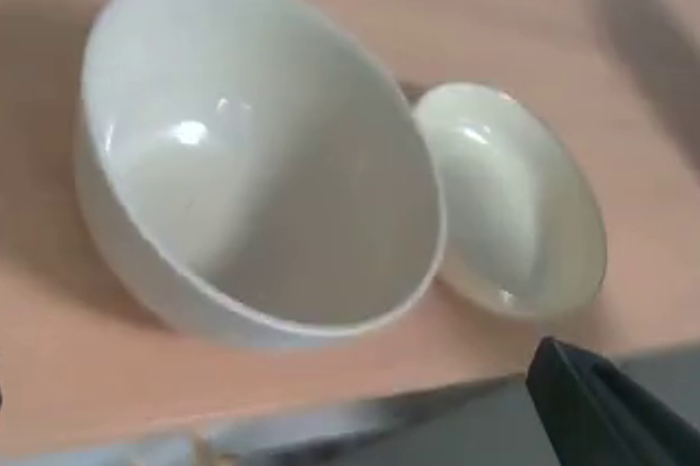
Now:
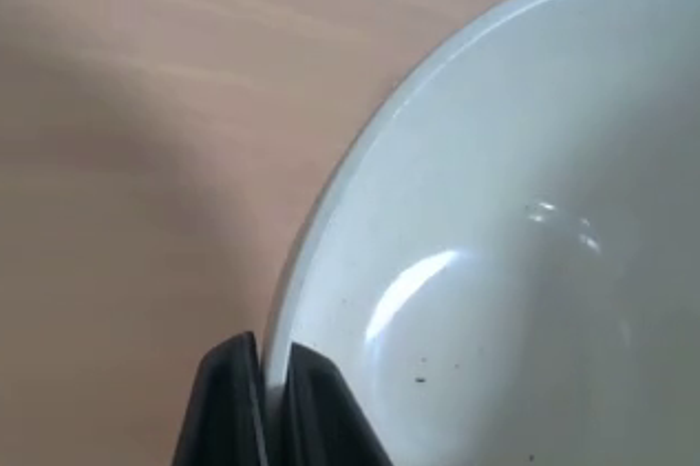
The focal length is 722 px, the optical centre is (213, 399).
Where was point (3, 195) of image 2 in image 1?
[55, 225]
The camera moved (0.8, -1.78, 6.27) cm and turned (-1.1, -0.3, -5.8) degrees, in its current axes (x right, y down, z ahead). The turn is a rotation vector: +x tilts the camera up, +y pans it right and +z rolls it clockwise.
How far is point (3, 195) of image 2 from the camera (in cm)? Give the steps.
Same point in image 1: (55, 225)
Lens distortion: small
Corrected for the turn = (55, 225) rotated by (1.1, 0.3, 5.8) degrees = (77, 195)
Shift in x = 77 - 3 = 74 px
Pixels from centre = 77 - 213 = -136 px
Depth = (focal length × move right - pixels from centre × move ahead) / shift = (722 × 0.8 - (-136) × 6.27) / 74 = (577.6 - (-852.72)) / 74 = 1430.32 / 74 = 19.3 cm
